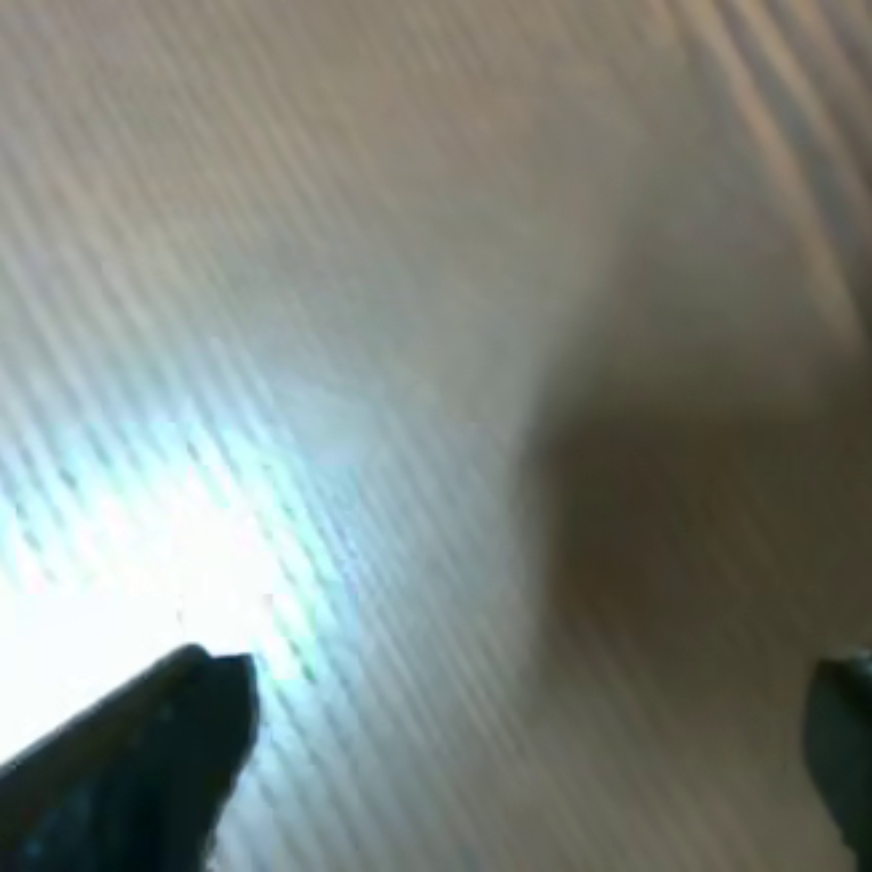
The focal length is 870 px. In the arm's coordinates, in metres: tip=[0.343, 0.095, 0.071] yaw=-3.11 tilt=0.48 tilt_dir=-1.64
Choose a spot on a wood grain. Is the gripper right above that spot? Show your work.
Wood grain: at (549, 311)
Going straight down, the gripper lands at: (509, 565)
Error right in the picture ~ 0.008 m
Error up in the picture ~ 0.052 m
Picture right, in the arm's axes = (cos(yaw), sin(yaw)) = (cos(-3.11), sin(-3.11)) = (-1.000, -0.032)
Picture up, in the arm's axes = (-sin(yaw), cos(yaw)) = (0.032, -1.000)
Move = error right * picture right + error up * picture up = 0.008 * (-1.000, -0.032) + 0.052 * (0.032, -1.000) = (-0.006, -0.052) m
Target = tip + move = (0.343, 0.095) + (-0.006, -0.052) = (0.337, 0.043) m
Length of the move = sqrt((-0.006)**2 + (-0.052)**2) = 0.052 m
Lined up (within 0.02 m)? 0.052 >= 0.02, so no
